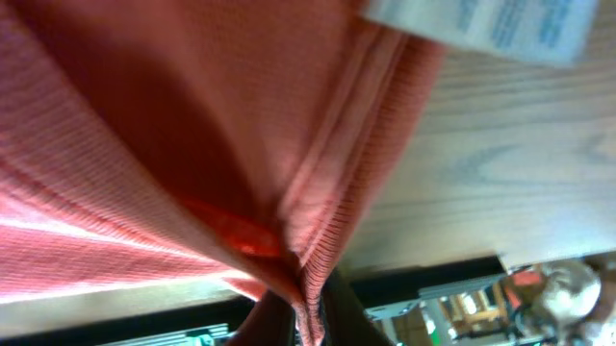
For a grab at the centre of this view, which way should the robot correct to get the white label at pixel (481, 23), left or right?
right
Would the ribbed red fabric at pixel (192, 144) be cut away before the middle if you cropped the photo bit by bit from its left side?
yes
